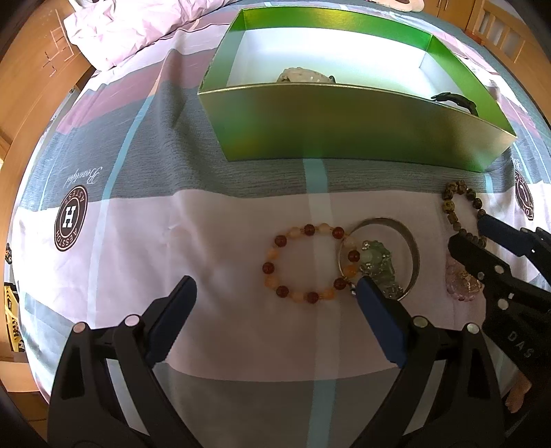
[INFO] camera depth of the spot at 421,252: 13.0 cm
[INFO] range to the spot at 217,46: 25.2 cm
[INFO] straight-line distance the spot at 215,214 to the spot at 241,99: 8.0 cm
[INFO] 3D dist the spot at 217,46 to the spot at 423,235: 38.3 cm
[INFO] nearer item, the spot at 241,99 vs the spot at 243,176: the spot at 241,99
[INFO] the spot at 284,304 z-depth: 12.6 cm
[INFO] Euclidean distance the spot at 421,252 to the spot at 284,304: 10.8 cm
